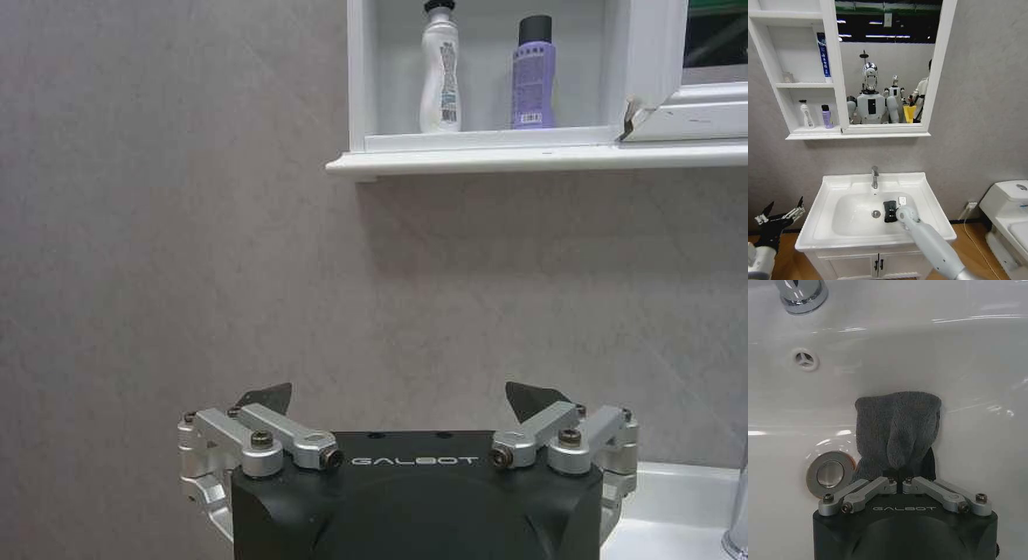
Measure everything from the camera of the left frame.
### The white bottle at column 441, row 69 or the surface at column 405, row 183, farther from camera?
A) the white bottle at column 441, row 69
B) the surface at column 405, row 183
B) the surface at column 405, row 183

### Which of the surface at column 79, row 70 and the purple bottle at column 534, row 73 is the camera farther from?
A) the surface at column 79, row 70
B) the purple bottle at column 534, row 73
A) the surface at column 79, row 70

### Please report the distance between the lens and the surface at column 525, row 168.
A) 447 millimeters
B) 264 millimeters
A) 447 millimeters

